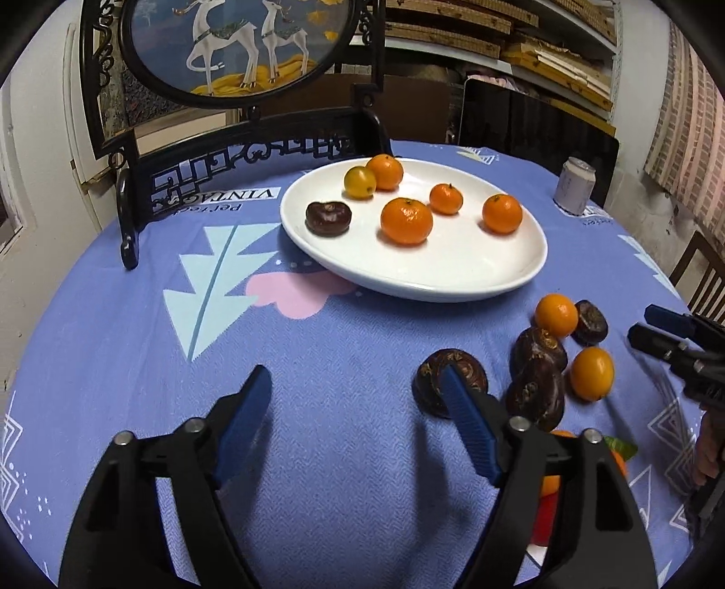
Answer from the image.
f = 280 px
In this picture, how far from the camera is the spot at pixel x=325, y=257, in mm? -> 176
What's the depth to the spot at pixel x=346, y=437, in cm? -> 13.3
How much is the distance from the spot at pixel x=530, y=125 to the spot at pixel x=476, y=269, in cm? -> 108.8
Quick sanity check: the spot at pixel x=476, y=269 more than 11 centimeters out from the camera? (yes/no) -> Yes
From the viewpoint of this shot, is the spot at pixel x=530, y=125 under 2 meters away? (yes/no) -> Yes
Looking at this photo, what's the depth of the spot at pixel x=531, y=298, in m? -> 0.212
